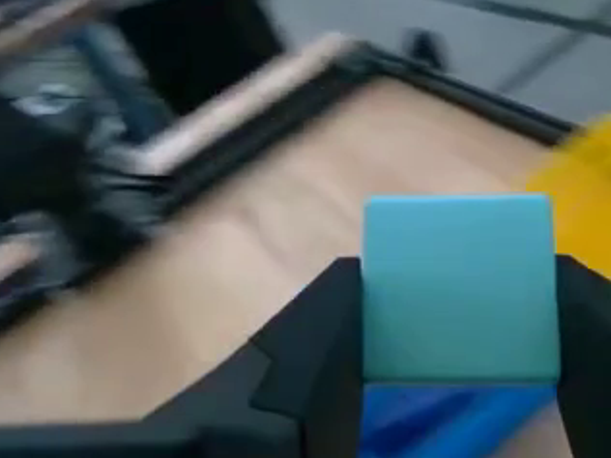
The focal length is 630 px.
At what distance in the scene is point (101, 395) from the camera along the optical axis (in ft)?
1.78

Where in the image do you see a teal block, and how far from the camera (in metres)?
(459, 315), 0.093 metres

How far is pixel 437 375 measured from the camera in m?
0.09

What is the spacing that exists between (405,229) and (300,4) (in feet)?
11.96

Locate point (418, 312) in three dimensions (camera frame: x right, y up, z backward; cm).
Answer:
(1.7, -1.2, -9.4)

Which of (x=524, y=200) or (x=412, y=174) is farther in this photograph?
(x=412, y=174)

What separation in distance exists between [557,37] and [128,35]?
1727 millimetres

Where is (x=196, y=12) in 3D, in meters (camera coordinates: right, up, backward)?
(-0.421, 0.856, -2.490)

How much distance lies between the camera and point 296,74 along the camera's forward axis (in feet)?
2.61

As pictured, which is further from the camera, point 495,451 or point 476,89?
point 476,89

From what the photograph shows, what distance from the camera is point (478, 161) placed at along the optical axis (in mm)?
540

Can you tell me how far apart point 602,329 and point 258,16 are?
8.642 feet

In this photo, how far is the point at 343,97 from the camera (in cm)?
72.5

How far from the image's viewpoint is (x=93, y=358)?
0.58 m

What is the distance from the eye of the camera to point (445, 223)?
9.7 cm

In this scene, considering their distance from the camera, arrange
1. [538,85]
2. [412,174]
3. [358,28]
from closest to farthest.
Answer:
[412,174] < [538,85] < [358,28]

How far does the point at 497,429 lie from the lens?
0.34 meters

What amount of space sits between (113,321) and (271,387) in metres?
0.57
